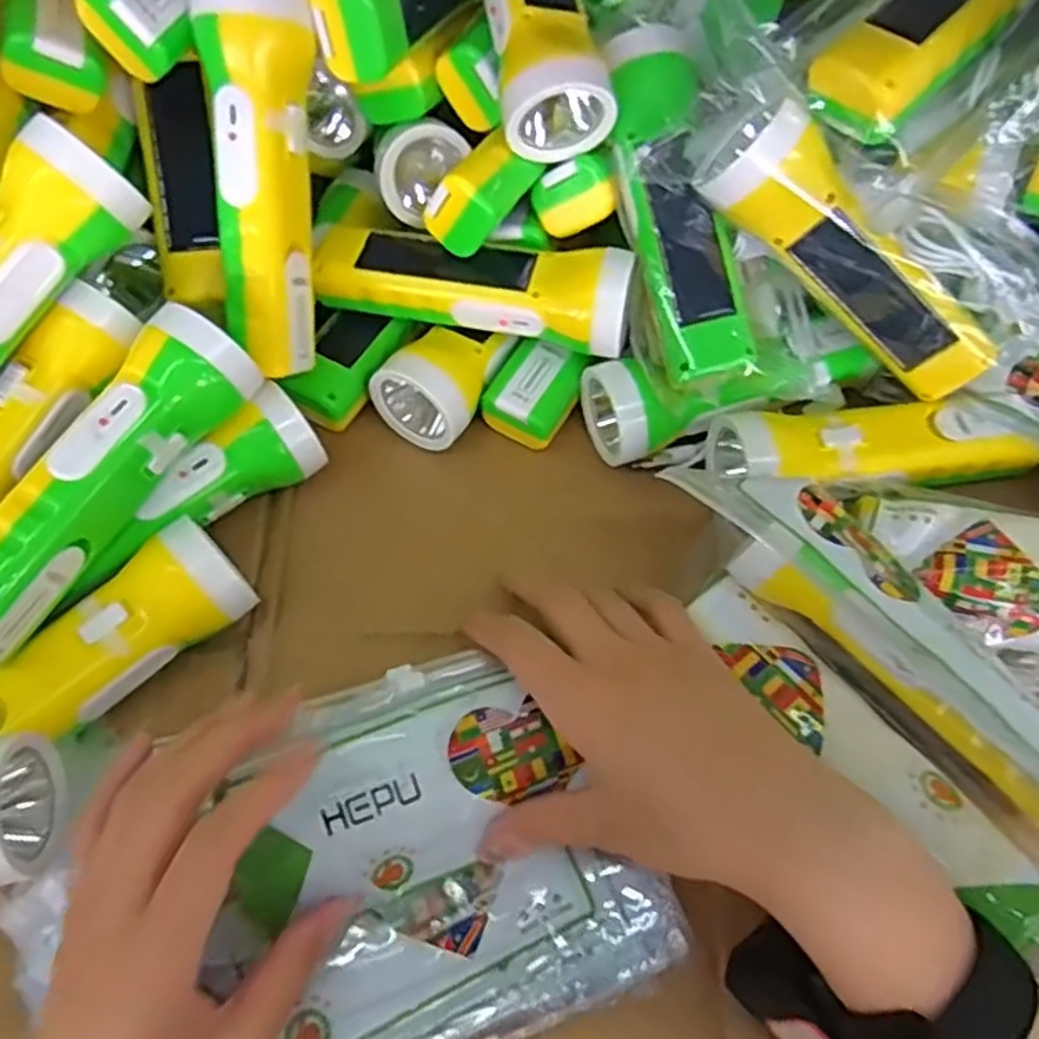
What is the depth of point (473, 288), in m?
0.38
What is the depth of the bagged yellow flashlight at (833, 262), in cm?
36.9
